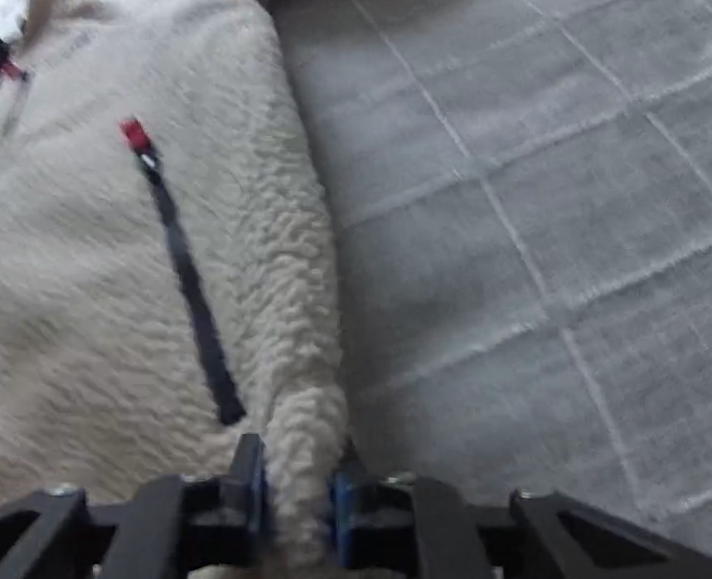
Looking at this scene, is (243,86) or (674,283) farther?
(243,86)

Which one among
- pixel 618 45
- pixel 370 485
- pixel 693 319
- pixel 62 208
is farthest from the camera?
pixel 62 208

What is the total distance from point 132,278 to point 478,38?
0.629 feet

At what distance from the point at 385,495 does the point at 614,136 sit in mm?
171

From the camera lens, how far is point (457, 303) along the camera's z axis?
194 millimetres

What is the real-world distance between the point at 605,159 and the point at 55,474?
8.92 inches

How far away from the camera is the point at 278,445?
121mm

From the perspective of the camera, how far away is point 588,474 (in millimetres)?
147

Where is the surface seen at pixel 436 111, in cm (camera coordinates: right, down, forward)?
(3.5, -7.5, 25.2)

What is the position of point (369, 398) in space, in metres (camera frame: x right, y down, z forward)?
(0.004, 0.033, 0.185)

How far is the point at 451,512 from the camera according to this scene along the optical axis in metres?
0.09

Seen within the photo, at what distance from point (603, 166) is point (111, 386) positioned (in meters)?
0.19

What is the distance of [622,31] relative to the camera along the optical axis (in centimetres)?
24.1

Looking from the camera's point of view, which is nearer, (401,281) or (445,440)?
(445,440)

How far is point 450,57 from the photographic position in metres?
0.27

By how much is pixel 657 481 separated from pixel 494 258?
0.295ft

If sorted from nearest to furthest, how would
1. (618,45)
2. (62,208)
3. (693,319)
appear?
(693,319), (618,45), (62,208)

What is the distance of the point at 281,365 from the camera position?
0.14 m

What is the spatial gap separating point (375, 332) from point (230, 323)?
0.05 meters

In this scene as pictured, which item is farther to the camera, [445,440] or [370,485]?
[445,440]

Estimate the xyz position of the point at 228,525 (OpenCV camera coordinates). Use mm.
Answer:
(-19, 36, 89)

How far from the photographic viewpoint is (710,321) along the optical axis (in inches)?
6.18

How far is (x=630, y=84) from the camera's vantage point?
221mm
